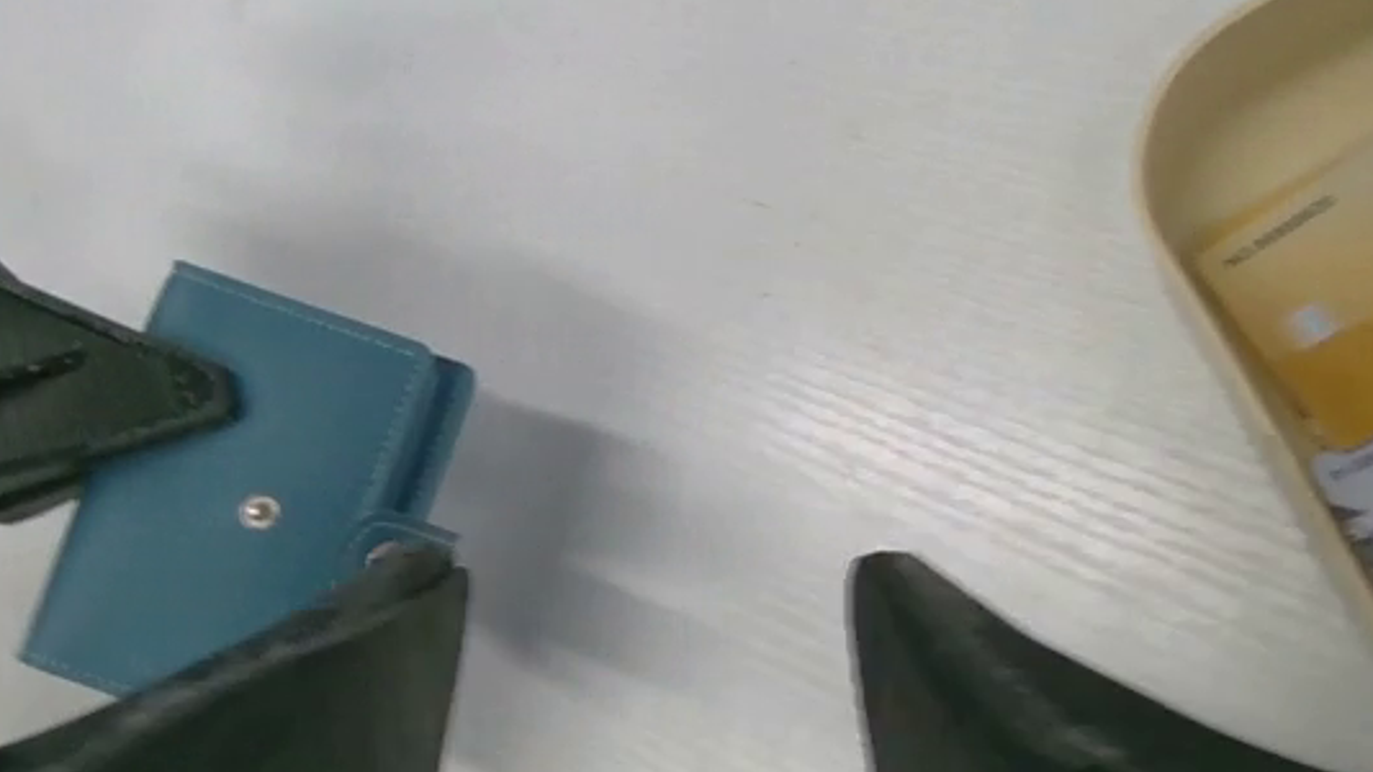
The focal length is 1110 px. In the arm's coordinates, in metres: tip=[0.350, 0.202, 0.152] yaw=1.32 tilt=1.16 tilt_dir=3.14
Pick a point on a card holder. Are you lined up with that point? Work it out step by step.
Card holder: pixel (237, 521)
Where the gripper would land if lowered vertically: (949, 630)
Gap right in the picture ≈ -0.145 m
Gap up in the picture ≈ 0.024 m
Picture right, in the arm's axes = (cos(yaw), sin(yaw)) = (cos(1.32), sin(1.32)) = (0.248, 0.969)
Picture up, in the arm's axes = (-sin(yaw), cos(yaw)) = (-0.969, 0.248)
Move = gap right × picture right + gap up × picture up = -0.145 × (0.248, 0.969) + 0.024 × (-0.969, 0.248) = (-0.059, -0.135) m
New position = tip + move = (0.350, 0.202) + (-0.059, -0.135) = (0.291, 0.067) m
Distance to move = √((-0.059)² + (-0.135)²) = 0.147 m
Lined up (within 0.02 m)? 0.147 ≥ 0.02, so no
